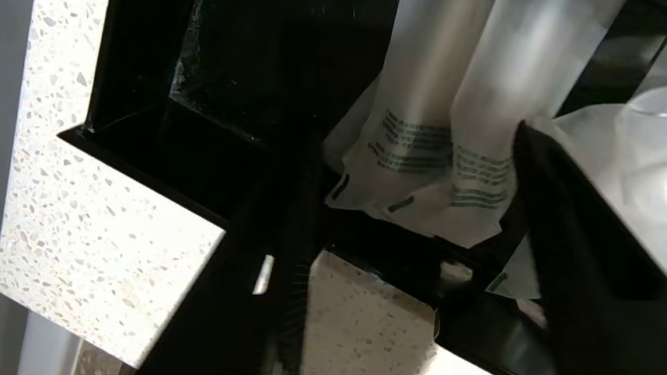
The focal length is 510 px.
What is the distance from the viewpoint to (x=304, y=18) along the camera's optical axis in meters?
0.160

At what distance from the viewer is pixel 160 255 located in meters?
0.248

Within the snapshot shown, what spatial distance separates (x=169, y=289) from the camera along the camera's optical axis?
25.7 centimetres

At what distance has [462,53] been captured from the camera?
0.132 m

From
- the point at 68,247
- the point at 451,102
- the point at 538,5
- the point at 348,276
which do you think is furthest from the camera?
the point at 68,247

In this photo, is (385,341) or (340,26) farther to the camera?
(385,341)

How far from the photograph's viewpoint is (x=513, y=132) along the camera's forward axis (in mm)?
131

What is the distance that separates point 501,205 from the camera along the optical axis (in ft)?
0.482

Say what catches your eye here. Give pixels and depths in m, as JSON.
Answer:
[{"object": "sleeves", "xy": [456, 114], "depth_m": 0.139}, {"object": "soft white sachet", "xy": [665, 185], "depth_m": 0.123}]

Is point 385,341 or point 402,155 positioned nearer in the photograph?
point 402,155

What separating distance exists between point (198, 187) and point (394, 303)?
104 millimetres

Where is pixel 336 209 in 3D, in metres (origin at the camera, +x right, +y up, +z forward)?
(0.002, -0.007, 0.169)

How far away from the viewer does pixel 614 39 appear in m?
0.134

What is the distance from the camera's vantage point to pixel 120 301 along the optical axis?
10.68 inches

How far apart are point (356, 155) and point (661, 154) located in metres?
0.087

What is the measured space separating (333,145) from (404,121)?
36mm

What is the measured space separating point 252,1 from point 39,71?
4.44 inches

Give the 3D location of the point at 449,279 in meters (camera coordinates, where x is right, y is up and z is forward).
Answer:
(0.038, -0.030, 0.163)
